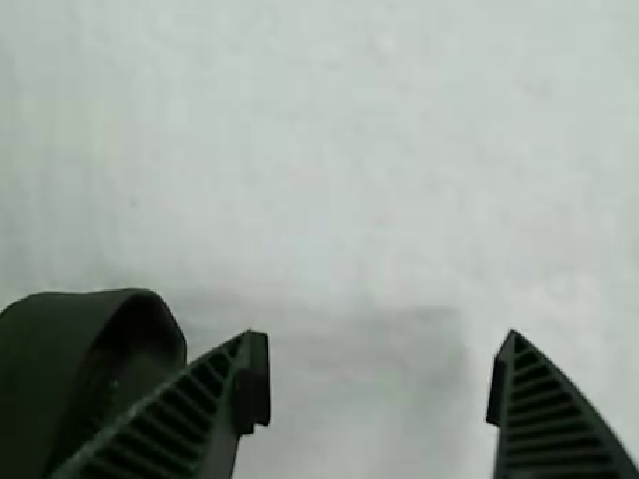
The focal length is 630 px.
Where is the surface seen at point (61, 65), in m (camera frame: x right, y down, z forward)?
(-0.064, -0.043, 0.157)

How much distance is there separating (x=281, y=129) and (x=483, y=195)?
1.90 inches

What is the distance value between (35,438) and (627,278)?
120mm

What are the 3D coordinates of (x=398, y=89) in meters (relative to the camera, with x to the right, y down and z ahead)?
(0.018, -0.034, 0.146)

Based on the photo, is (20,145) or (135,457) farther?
(20,145)

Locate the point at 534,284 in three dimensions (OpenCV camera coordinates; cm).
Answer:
(4.6, 1.0, 13.8)

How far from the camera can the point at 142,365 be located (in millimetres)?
132

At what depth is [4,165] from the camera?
0.157 m

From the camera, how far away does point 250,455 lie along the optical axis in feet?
0.467

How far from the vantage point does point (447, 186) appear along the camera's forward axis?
14.2cm

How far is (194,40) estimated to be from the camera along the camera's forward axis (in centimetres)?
15.3

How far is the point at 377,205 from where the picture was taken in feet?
0.471

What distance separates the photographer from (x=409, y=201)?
5.62 inches

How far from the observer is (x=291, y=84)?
149 millimetres

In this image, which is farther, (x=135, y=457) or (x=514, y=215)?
(x=514, y=215)

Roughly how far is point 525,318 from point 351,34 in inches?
2.95

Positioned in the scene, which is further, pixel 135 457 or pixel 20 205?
pixel 20 205

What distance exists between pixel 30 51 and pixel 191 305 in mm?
76

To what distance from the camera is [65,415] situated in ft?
0.358

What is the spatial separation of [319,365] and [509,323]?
0.139ft

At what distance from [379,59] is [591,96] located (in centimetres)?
4.7
